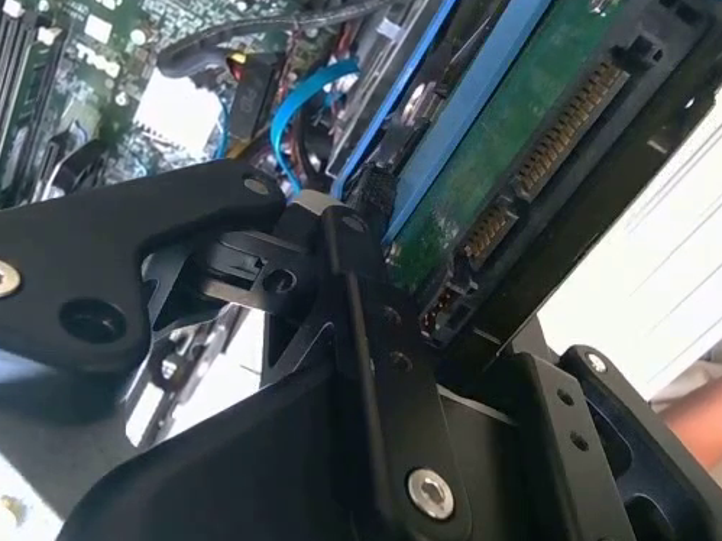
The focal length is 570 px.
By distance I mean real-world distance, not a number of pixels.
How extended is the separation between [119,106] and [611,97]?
34.1 cm

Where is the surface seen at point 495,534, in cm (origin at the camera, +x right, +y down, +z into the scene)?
(1.7, 3.3, 7.3)

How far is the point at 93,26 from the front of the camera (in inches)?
13.14

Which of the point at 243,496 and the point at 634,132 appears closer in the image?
the point at 243,496

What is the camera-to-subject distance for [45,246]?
7.5cm

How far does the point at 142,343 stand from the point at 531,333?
0.246 ft

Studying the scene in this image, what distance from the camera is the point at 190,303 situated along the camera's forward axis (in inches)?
3.99

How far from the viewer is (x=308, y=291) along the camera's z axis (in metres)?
0.109

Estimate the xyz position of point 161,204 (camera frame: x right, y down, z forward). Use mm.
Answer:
(-32, -11, 93)

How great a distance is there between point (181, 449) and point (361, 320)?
1.26 inches

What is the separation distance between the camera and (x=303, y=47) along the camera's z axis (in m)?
0.331

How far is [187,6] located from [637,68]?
0.998ft

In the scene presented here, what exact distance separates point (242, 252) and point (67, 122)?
12.71 inches

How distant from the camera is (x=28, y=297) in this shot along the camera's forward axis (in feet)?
0.221

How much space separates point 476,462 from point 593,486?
0.016 metres

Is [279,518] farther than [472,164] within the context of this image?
No

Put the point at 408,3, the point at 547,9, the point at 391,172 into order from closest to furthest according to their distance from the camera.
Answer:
the point at 547,9, the point at 391,172, the point at 408,3

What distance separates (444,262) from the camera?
109mm

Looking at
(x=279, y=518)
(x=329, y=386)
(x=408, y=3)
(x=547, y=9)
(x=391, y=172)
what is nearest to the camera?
(x=279, y=518)

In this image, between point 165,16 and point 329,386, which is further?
point 165,16

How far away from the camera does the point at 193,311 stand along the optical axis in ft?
0.331

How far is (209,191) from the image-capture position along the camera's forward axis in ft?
0.334

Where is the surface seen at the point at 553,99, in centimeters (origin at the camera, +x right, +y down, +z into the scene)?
(3.2, -2.9, 9.4)
